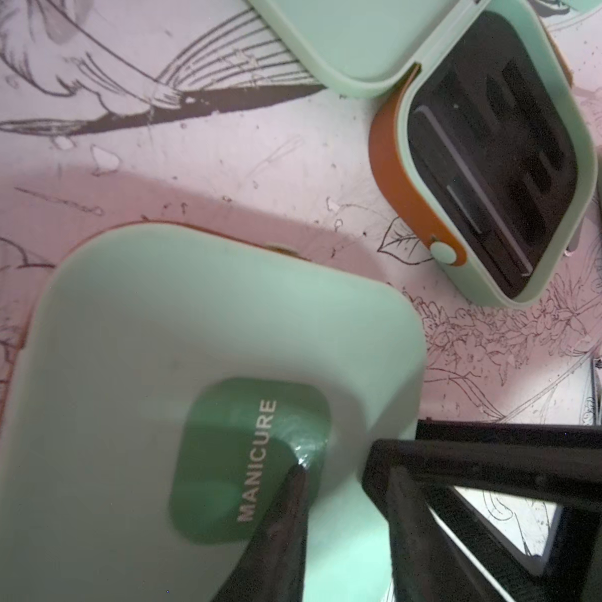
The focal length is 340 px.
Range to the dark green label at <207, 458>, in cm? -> 8.4 cm from the camera.
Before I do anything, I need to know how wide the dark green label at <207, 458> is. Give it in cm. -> 3.9 cm or so.
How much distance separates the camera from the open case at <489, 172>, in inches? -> Close to 5.9 in.
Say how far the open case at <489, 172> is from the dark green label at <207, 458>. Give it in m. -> 0.147 m or so.
